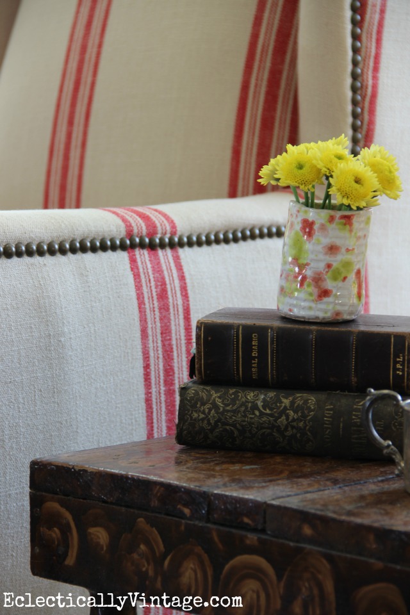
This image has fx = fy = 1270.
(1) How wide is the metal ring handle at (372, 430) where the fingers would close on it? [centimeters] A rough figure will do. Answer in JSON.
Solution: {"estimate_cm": 3}
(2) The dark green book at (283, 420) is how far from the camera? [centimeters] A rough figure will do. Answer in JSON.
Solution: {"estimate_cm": 99}
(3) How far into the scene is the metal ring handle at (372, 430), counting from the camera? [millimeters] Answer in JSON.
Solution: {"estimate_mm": 931}
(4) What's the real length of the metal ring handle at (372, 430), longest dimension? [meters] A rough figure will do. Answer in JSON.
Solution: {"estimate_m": 0.06}
